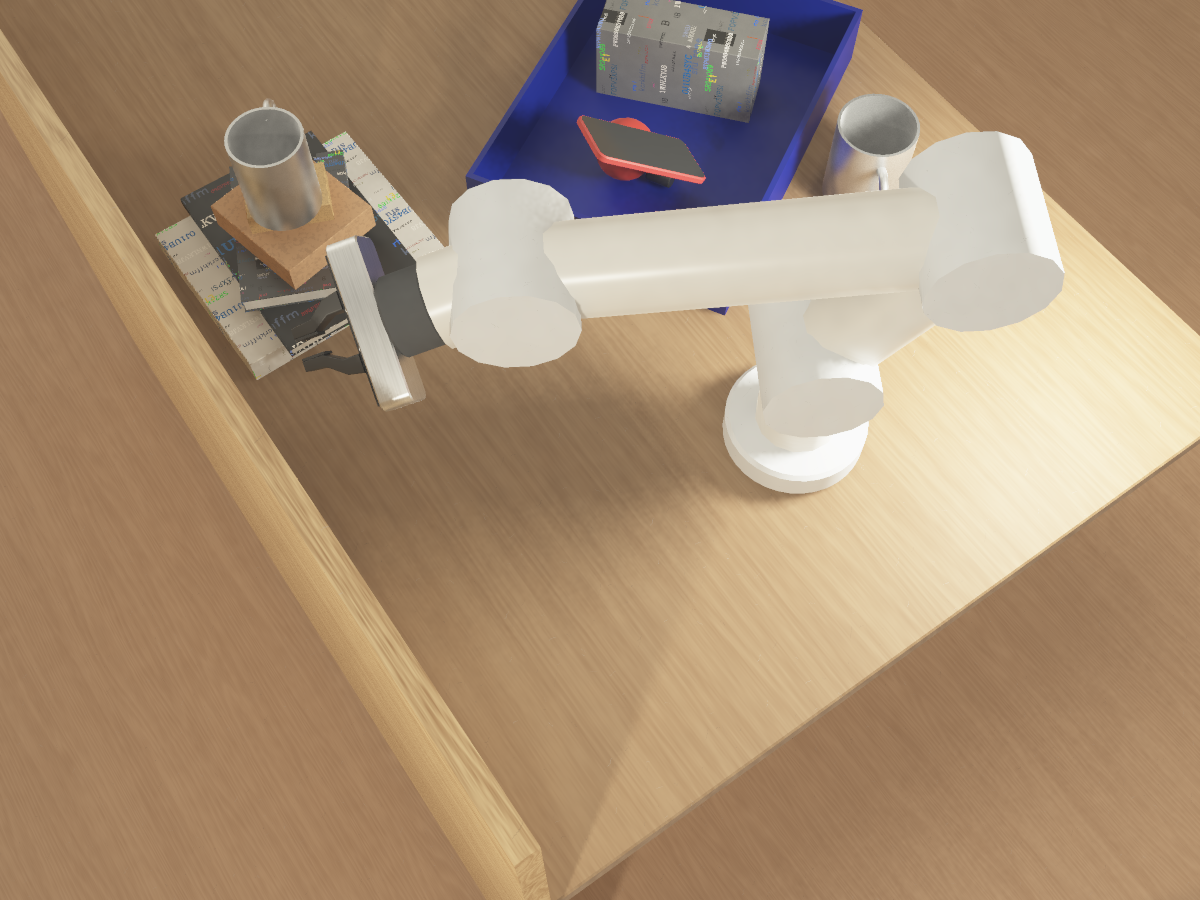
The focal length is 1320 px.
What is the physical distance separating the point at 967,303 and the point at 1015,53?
1.844 m

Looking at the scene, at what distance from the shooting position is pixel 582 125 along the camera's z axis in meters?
1.343

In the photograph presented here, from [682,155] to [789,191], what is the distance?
0.138 metres

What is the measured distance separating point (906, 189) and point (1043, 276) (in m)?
0.125

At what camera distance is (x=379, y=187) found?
142.8cm

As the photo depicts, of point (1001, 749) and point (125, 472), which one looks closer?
point (1001, 749)

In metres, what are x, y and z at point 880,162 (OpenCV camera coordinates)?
(0.289, -0.297, 1.359)

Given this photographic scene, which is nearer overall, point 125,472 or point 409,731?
point 409,731

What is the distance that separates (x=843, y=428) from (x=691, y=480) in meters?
0.172

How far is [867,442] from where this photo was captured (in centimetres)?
131.9

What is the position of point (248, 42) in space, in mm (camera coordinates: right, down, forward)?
(-418, -485, 1568)

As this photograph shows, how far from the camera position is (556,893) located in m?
1.117

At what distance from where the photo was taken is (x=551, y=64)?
1479 millimetres

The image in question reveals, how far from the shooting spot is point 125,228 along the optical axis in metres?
1.060

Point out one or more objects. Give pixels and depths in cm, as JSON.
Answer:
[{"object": "phone", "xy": [640, 150], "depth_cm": 136.6}]

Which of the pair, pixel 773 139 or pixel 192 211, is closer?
pixel 192 211

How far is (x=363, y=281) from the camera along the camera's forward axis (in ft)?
3.591

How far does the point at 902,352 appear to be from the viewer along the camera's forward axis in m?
1.368
